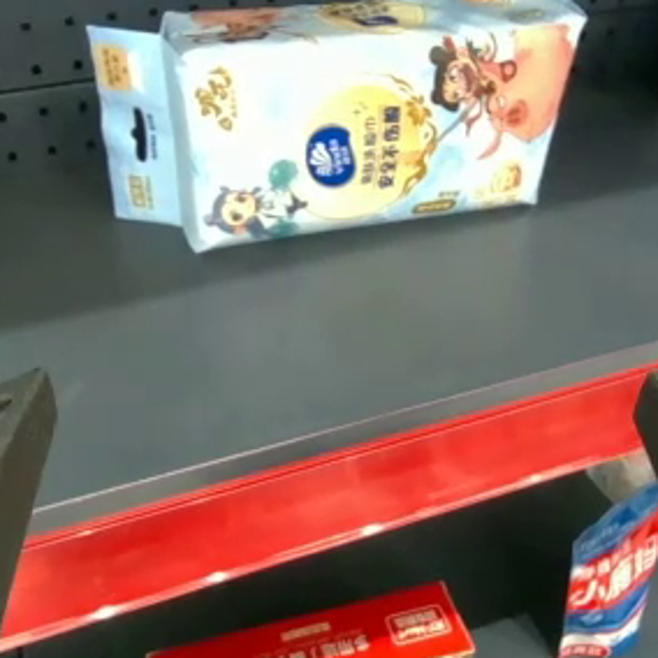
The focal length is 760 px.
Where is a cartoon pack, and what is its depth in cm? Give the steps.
Location: (341, 114)
Endpoints: (104, 136), (560, 108)
Apparent size = √((560 - 104)² + (136 - 108)²) = 457 px
Actual size ≈ 24.7 cm
Depth = focal length · actual size / apparent size = 760 · 24.7 / 457 = 41.1 cm
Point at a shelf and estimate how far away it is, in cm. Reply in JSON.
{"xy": [483, 300], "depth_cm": 37.7}
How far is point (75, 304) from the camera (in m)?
0.383
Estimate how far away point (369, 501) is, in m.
0.313
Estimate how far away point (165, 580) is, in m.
0.297
